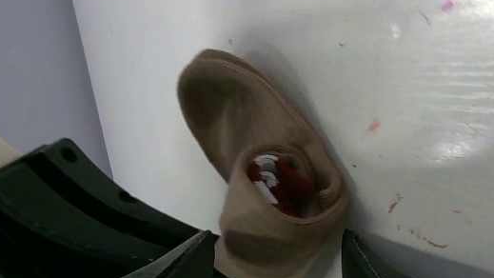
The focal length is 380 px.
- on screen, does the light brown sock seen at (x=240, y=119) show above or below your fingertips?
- Above.
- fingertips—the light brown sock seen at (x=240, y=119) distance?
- 6.7 cm.
